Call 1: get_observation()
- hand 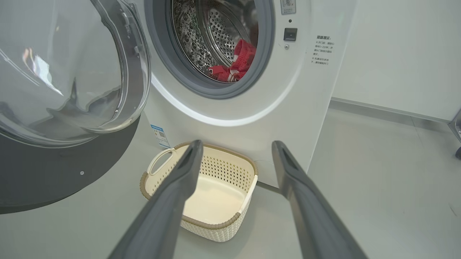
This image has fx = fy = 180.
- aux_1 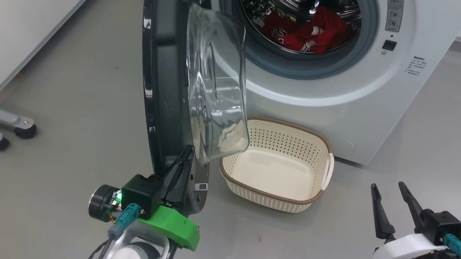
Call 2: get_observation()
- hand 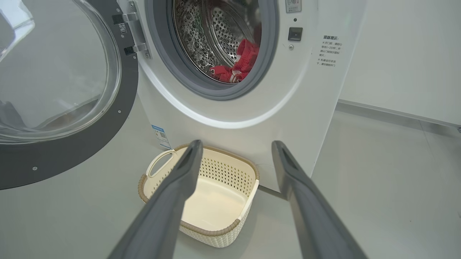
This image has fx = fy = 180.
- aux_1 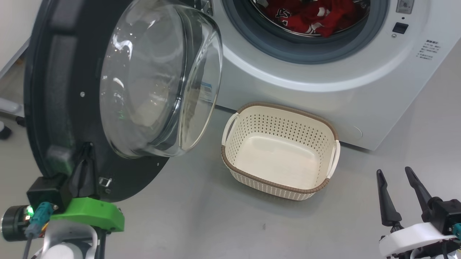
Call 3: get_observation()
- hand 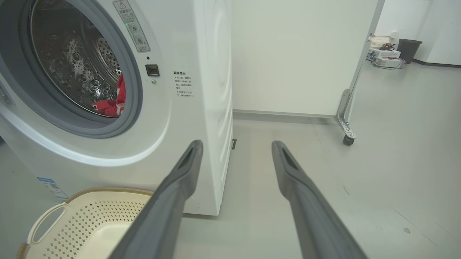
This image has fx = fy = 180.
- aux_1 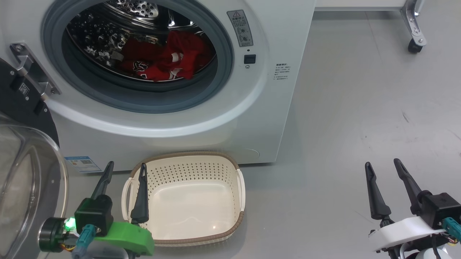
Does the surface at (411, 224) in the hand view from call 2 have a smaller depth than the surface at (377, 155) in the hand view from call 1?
yes
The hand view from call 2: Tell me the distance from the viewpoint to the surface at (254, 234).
0.446 metres
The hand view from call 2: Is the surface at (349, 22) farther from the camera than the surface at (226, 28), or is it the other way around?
the surface at (226, 28)
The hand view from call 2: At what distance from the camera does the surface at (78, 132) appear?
0.363 metres
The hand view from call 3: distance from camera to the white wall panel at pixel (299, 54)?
0.755 metres
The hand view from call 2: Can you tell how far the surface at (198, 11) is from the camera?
0.576 metres
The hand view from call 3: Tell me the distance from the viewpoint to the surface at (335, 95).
0.840 metres
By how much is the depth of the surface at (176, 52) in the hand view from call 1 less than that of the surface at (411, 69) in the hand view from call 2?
0.151 metres
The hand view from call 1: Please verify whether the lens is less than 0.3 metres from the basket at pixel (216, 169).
no
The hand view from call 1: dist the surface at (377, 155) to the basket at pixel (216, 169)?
0.602 metres
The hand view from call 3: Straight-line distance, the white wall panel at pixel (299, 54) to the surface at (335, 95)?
0.275 metres
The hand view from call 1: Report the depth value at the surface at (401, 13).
0.572 metres
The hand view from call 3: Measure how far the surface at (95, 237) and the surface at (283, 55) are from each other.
0.913 metres
